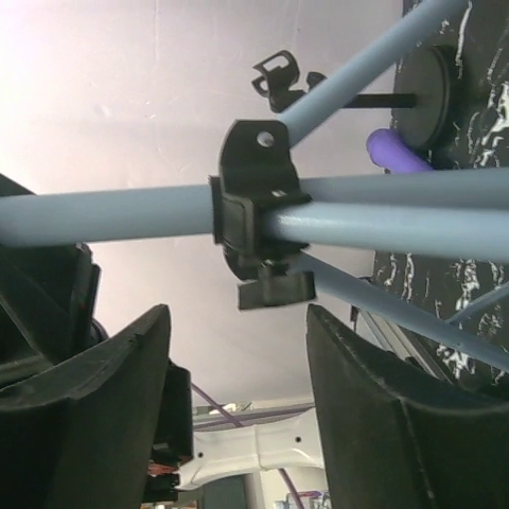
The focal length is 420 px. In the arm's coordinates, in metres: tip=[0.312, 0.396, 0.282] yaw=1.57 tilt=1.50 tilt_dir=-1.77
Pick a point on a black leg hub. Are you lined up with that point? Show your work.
Black leg hub: pixel (258, 207)
Spot straight below the gripper: (238, 313)
Offset right in the picture ≈ -0.013 m (measured in the arm's xy plane; from this camera angle, the point appears right of the landing spot)
Offset up in the picture ≈ 0.036 m
Picture right, in the arm's axes = (cos(yaw), sin(yaw)) = (cos(1.57), sin(1.57)) = (0.001, 1.000)
Picture up, in the arm's axes = (-sin(yaw), cos(yaw)) = (-1.000, 0.001)
Move = offset right · picture right + offset up · picture up = -0.013 · (0.001, 1.000) + 0.036 · (-1.000, 0.001) = (-0.036, -0.013) m
New position = tip + move = (0.312, 0.396) + (-0.036, -0.013) = (0.276, 0.383) m
Length of the move = √((-0.036)² + (-0.013)²) = 0.038 m
Lined up (within 0.02 m)? 0.038 ≥ 0.02, so no
